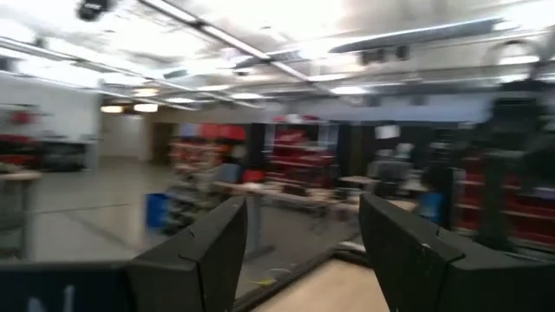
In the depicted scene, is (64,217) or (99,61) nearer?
(64,217)

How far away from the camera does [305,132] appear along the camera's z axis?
5.594 metres

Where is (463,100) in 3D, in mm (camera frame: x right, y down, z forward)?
(3014, -962, 4568)

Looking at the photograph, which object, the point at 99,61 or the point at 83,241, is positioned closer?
the point at 83,241

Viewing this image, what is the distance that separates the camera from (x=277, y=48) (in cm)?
442.9

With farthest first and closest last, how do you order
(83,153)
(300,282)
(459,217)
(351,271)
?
1. (83,153)
2. (459,217)
3. (351,271)
4. (300,282)

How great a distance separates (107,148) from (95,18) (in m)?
2.861

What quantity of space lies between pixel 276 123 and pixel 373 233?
5771 mm

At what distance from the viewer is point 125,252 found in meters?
2.836

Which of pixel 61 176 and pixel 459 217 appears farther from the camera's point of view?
pixel 61 176

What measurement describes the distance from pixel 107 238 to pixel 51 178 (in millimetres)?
3153

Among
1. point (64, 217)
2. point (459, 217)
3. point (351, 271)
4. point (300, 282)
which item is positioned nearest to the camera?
point (300, 282)

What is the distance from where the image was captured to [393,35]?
3.675 meters

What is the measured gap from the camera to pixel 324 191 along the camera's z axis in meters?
2.646

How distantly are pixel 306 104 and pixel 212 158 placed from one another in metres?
3.032

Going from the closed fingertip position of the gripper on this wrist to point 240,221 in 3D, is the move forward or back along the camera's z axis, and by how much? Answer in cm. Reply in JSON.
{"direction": "back", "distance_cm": 1.9}

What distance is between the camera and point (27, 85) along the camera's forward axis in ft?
16.436

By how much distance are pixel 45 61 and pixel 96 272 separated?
6.677 m

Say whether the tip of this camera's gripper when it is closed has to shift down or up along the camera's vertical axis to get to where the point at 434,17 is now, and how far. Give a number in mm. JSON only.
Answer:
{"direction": "up", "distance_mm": 1723}

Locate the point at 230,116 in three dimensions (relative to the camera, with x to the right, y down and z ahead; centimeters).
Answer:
(-106.9, -90.8, 605.9)

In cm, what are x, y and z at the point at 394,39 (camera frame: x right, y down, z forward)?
(153.3, -160.0, 374.2)

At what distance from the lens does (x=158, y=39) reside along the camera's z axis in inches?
171.34

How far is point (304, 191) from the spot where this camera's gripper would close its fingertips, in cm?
243.3

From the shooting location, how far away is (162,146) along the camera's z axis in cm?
606.3

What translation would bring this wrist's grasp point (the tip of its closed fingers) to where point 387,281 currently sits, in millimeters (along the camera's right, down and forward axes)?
(22, 18, -25)

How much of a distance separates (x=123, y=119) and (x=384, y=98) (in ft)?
17.164

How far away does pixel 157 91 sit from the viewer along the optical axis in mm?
5948
